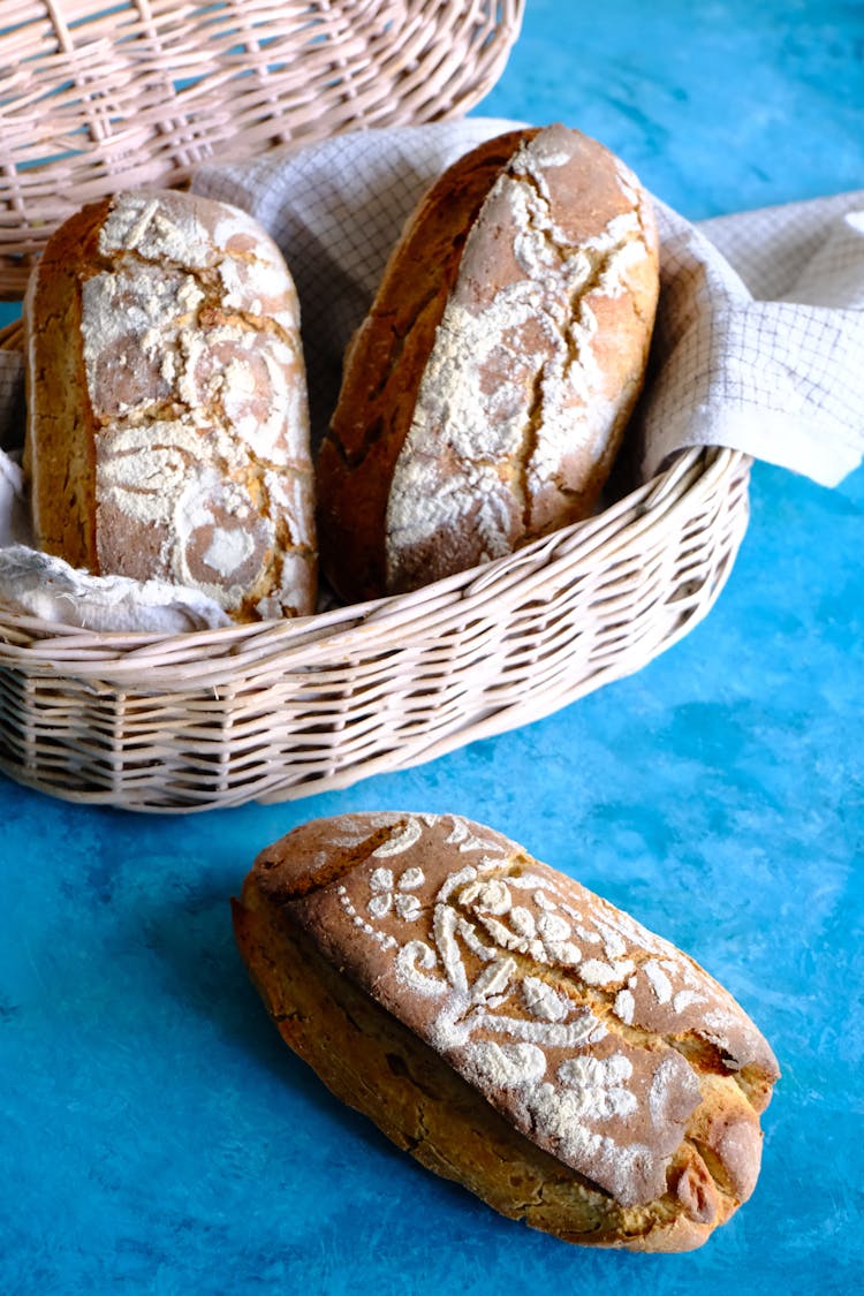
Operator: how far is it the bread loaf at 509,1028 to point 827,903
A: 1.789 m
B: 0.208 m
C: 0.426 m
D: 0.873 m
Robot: B
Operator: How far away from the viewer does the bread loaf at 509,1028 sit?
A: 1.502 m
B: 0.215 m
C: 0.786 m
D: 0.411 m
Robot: C
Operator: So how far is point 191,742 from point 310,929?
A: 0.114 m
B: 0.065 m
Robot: A
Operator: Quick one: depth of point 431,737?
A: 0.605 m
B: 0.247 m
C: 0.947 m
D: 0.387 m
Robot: C
